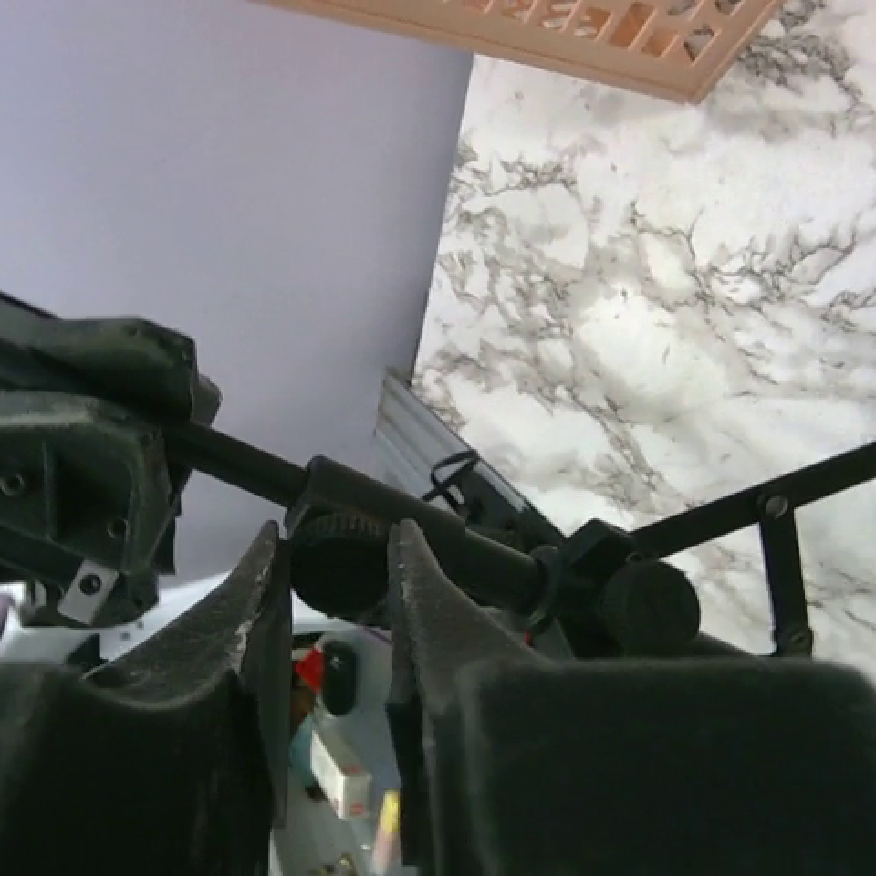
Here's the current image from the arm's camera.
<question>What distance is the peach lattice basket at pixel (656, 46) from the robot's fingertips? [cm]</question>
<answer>32.8 cm</answer>
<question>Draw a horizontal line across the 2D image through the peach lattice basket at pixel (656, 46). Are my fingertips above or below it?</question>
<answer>below</answer>
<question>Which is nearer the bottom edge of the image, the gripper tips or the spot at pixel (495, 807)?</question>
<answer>the spot at pixel (495, 807)</answer>
